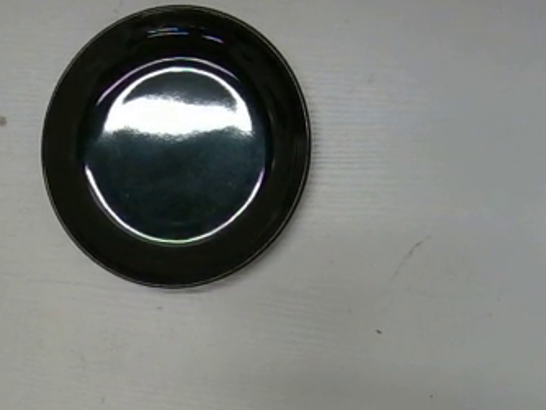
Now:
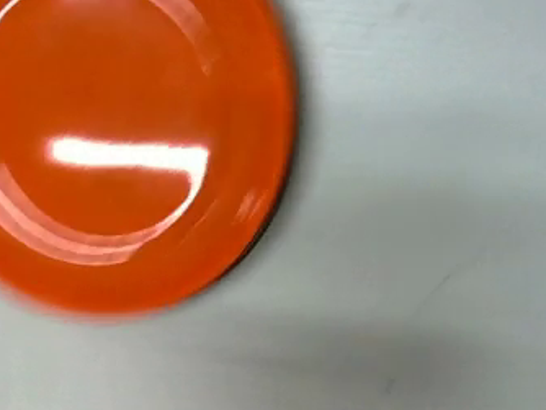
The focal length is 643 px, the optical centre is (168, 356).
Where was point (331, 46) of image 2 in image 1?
[328, 118]
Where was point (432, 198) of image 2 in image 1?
[401, 214]
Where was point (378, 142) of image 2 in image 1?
[363, 178]
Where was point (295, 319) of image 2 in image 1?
[310, 304]
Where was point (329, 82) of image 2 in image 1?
[328, 140]
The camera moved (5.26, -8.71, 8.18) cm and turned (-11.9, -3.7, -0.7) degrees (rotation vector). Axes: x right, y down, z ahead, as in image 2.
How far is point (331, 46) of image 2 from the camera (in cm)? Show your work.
Same point in image 1: (328, 118)
Lens distortion: small
Corrected for the turn = (328, 118) rotated by (11.9, 3.7, 0.7) degrees = (397, -53)
Parallax in y = -53 − 46 = -99 px
Pixels from centre = -53 − 356 = -409 px
Depth = (focal length × move down − pixels from centre × move ahead) / parallax = (643 × (-8.71) − (-409) × 8.18) / (-99) = (-5600.53 − (-3345.62)) / (-99) = -2254.91 / (-99) = 22.8 cm
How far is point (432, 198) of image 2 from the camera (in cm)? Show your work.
Same point in image 1: (401, 214)
Lens distortion: small
Corrected for the turn = (401, 214) rotated by (11.9, 3.7, 0.7) degrees = (471, 62)
Parallax in y = 62 − 198 = -136 px
Pixels from centre = 62 − 356 = -294 px
Depth = (focal length × move down − pixels from centre × move ahead) / parallax = (643 × (-8.71) − (-294) × 8.18) / (-136) = (-5600.53 − (-2404.92)) / (-136) = -3195.61 / (-136) = 23.5 cm
